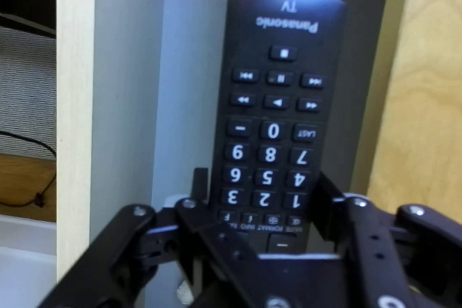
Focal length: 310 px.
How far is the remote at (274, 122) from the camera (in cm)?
13.7
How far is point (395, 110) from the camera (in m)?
0.15
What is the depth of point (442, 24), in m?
0.14
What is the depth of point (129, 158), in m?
0.31
